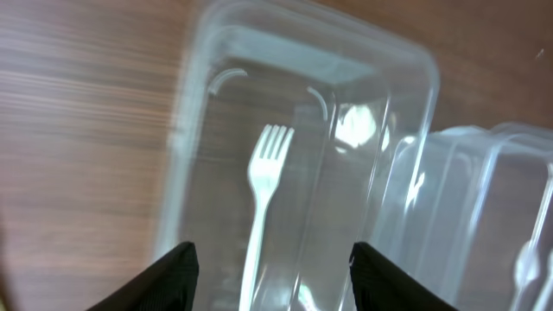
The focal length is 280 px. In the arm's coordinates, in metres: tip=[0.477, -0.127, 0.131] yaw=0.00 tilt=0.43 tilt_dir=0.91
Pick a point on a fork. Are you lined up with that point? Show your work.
Fork: pixel (270, 154)
Spot straight below the gripper: (228, 177)
Gap right in the image ≈ 0.034 m
Gap up in the image ≈ 0.018 m
Image right, in the arm's axes = (cos(yaw), sin(yaw)) = (cos(0.00), sin(0.00)) = (1.000, 0.000)
Image up, in the arm's axes = (-sin(yaw), cos(yaw)) = (0.000, 1.000)
Move = gap right * image right + gap up * image up = 0.034 * (1.000, 0.000) + 0.018 * (0.000, 1.000) = (0.034, 0.018) m
New position = tip + move = (0.477, -0.127) + (0.034, 0.018) = (0.511, -0.109) m
Distance to move = sqrt(0.034^2 + 0.018^2) = 0.038 m
Lined up (within 0.02 m)? 0.038 >= 0.02, so no
